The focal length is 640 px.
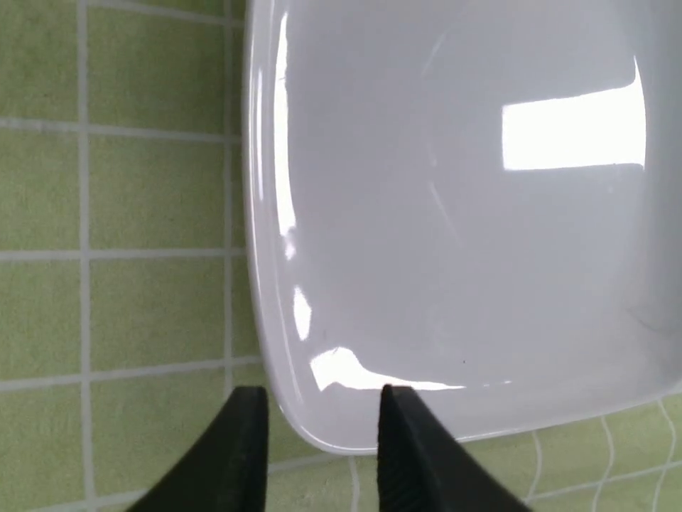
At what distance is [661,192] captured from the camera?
326mm

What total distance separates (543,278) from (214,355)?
0.151 metres

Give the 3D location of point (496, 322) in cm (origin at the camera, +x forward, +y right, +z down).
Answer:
(27.5, 6.5, 2.8)

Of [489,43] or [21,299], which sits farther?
[489,43]

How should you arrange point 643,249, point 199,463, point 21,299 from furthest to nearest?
point 643,249, point 21,299, point 199,463

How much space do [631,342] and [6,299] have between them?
273 millimetres

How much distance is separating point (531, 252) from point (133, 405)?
0.580ft

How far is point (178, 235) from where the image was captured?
0.688 feet

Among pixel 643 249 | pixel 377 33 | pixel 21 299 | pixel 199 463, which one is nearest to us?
pixel 199 463

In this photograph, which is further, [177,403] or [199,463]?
[177,403]

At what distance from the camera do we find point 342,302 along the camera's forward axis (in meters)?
0.237

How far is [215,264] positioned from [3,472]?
90mm

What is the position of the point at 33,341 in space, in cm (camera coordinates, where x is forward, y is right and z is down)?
(18.8, -9.3, 2.6)

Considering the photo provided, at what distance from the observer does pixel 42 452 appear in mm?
190

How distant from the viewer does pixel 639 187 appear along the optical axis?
318mm

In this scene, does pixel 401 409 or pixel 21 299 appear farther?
pixel 21 299

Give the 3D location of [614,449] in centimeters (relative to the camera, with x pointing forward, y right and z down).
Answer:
(32.3, 13.3, 9.5)

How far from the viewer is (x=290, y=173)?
0.736 ft

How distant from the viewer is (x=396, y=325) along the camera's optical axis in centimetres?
24.9

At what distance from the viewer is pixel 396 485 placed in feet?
0.329

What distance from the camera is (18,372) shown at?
18.6 cm

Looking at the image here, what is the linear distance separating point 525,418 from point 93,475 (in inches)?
6.89

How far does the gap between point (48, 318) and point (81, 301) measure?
0.011 metres
